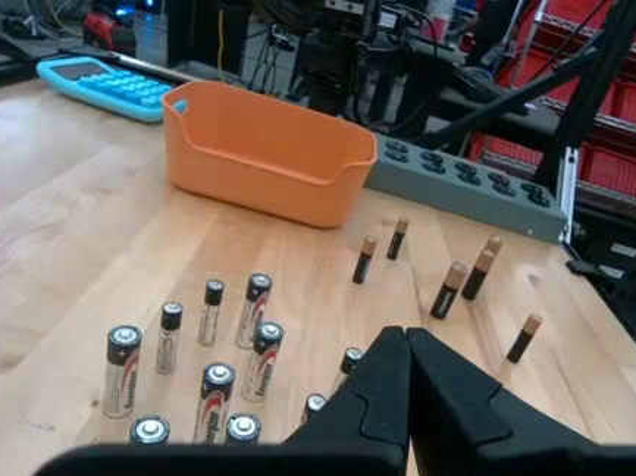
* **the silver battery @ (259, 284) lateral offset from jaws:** 7.2 centimetres left.
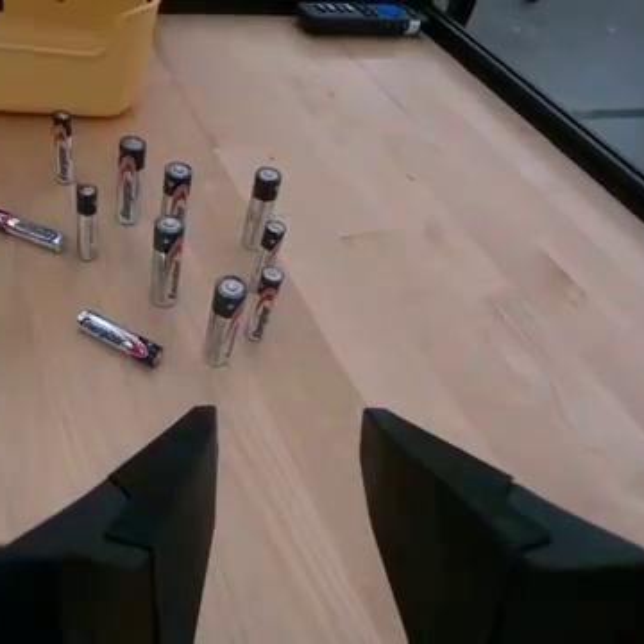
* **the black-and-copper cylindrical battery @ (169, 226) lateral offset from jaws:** 4.3 centimetres left.
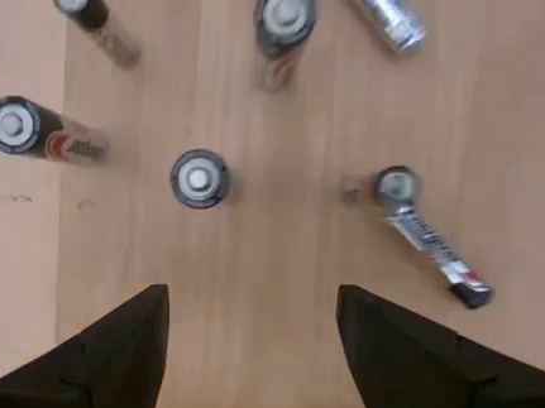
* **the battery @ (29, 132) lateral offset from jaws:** 5.8 centimetres left.
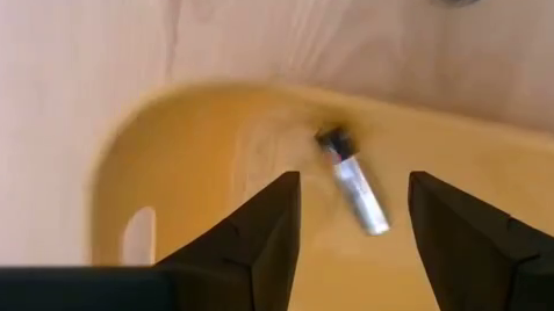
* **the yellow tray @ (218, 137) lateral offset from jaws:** 4.4 centimetres left.
